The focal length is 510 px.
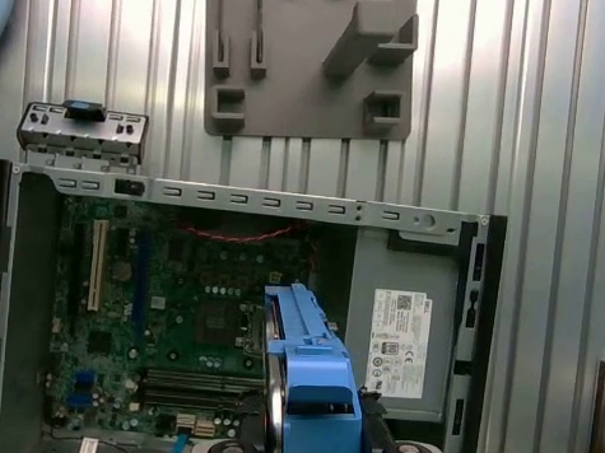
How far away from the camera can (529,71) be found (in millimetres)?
535

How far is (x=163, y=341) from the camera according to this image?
48.0 cm

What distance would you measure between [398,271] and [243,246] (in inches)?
6.92

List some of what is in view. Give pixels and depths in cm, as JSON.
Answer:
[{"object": "grey fixture plate", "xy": [308, 18], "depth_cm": 49.5}, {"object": "power-supply box", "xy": [410, 341], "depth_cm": 36.5}]

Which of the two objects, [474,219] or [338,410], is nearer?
[338,410]

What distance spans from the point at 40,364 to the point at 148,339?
100 millimetres

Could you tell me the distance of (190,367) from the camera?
48.4 cm

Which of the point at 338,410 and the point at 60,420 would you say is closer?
the point at 338,410

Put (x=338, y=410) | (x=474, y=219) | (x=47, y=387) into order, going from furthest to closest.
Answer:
1. (x=47, y=387)
2. (x=474, y=219)
3. (x=338, y=410)

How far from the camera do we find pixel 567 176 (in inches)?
21.44

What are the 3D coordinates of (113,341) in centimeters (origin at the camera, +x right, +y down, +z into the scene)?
(-18.2, 11.1, 47.4)

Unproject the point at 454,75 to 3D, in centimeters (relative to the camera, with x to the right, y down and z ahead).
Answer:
(15.5, -15.4, 52.5)

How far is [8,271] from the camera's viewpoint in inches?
12.52

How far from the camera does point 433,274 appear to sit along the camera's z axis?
0.365 metres

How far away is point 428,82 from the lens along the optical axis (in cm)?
52.2

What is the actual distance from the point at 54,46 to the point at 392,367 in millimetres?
426

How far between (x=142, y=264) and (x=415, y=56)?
0.343 meters

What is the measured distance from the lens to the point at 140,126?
1.198 feet
